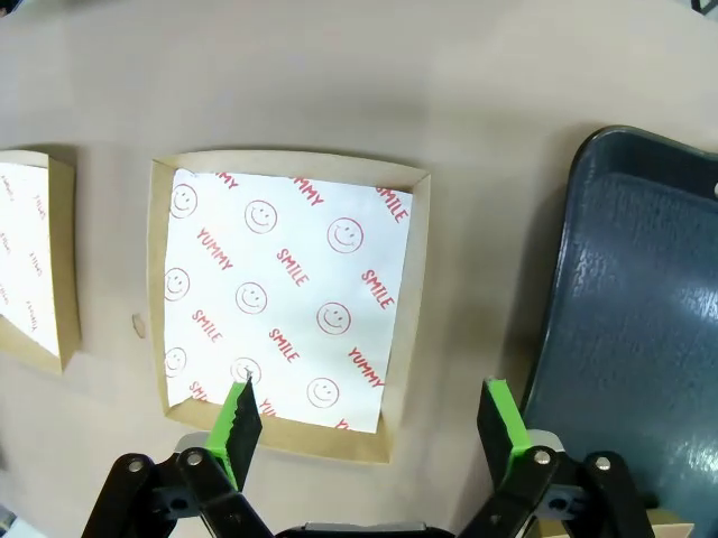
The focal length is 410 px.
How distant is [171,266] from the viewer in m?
0.21

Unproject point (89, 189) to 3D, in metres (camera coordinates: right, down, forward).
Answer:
(-0.171, -0.056, 0.213)

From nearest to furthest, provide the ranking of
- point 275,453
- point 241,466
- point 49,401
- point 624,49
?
point 241,466 < point 624,49 < point 275,453 < point 49,401

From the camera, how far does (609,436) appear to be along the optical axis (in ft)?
0.66

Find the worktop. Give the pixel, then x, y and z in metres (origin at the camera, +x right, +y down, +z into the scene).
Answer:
[337, 79], at (-0.011, -0.098, 0.183)

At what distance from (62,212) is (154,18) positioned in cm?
13.1

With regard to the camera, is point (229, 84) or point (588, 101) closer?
point (588, 101)

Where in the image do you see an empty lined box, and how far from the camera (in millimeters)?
(410, 280), 193 millimeters

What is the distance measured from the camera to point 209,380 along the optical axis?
225mm

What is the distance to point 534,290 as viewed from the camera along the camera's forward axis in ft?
0.64

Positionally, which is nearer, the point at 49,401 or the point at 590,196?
the point at 590,196

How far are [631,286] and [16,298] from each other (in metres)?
0.42

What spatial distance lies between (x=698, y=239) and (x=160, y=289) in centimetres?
29.6

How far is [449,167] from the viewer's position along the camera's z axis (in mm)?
186

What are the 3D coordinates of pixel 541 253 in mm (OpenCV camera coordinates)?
(90, -12, 190)

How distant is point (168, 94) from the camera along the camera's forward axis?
0.19m

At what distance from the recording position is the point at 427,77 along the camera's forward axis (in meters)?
0.18

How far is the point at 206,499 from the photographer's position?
80 millimetres

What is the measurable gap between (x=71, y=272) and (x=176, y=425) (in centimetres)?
12.4
